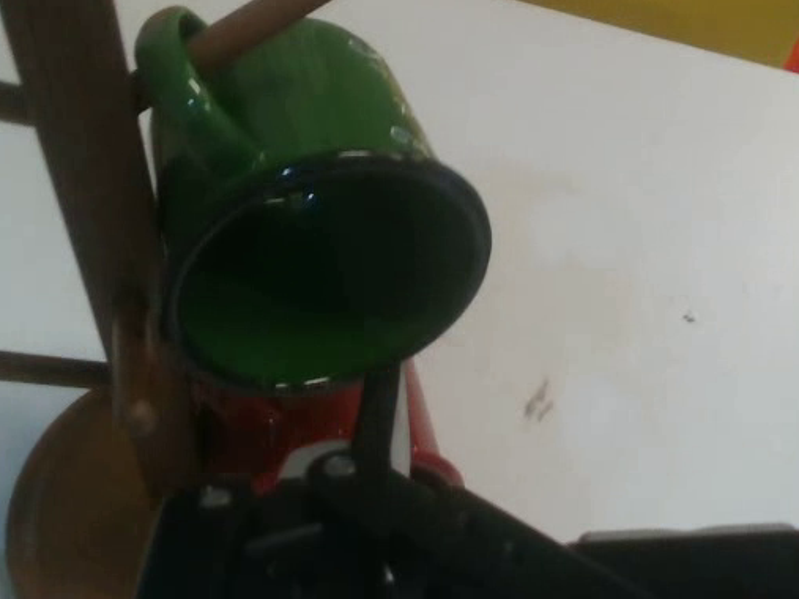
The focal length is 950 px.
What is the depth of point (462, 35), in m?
0.659
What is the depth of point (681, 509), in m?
0.461
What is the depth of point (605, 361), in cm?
50.9
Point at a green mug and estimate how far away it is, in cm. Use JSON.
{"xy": [325, 248], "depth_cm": 31.4}
